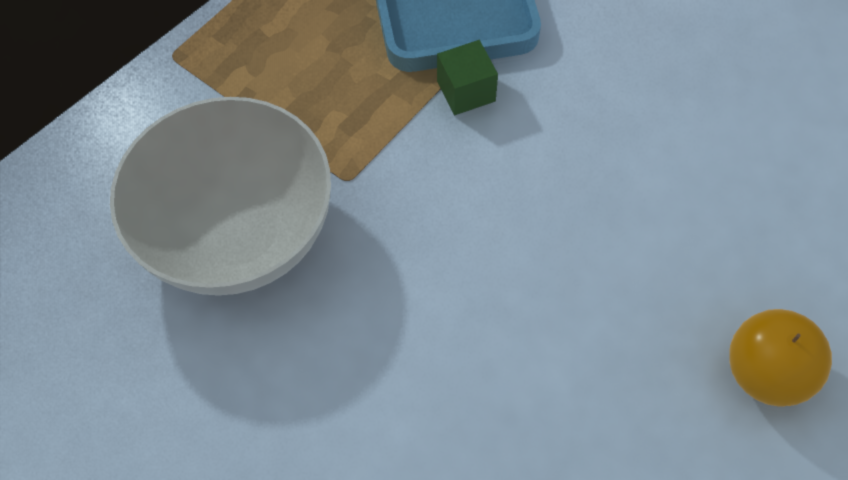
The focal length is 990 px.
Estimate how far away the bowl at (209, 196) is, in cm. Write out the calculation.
Actual size ~ 15.9 cm
Edge pixels: (110, 196), (329, 196)
Size in the image = 329 - 110 = 219 px
Depth = focal length * actual size / size in the image = 990 * 15.9 / 219 = 71.9 cm
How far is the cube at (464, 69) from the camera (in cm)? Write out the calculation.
Actual size ~ 5.2 cm
Edge pixels: (457, 47), (477, 107)
Size in the image = sqrt((477 - 457)**2 + (107 - 47)**2) = 63 px
Depth = focal length * actual size / size in the image = 990 * 5.2 / 63 = 81.7 cm
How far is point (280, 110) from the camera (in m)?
0.753
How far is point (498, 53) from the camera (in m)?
0.850
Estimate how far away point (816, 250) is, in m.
0.768
